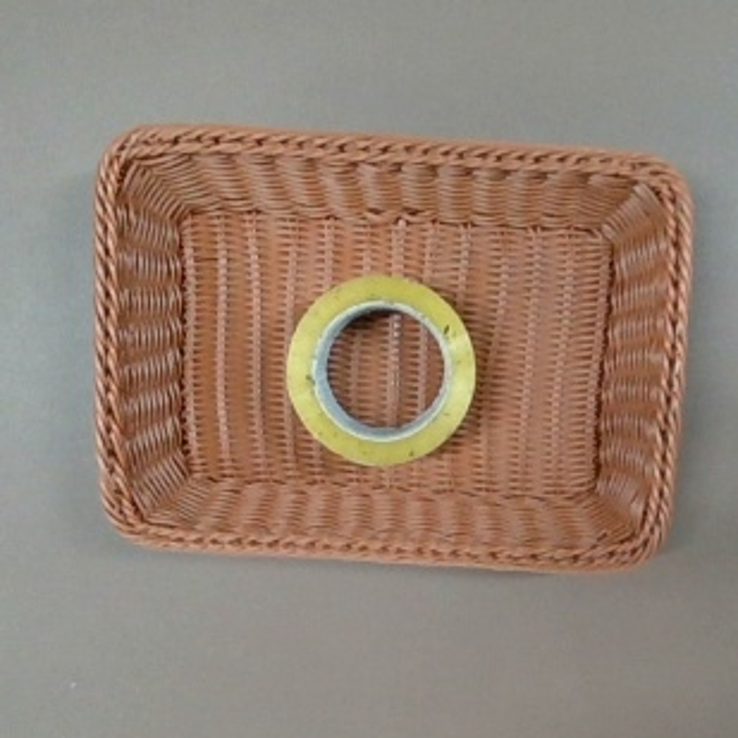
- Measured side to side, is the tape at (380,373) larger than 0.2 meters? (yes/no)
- no
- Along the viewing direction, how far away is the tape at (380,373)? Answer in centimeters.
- The camera is separated from the tape at (380,373) by 60 centimeters.
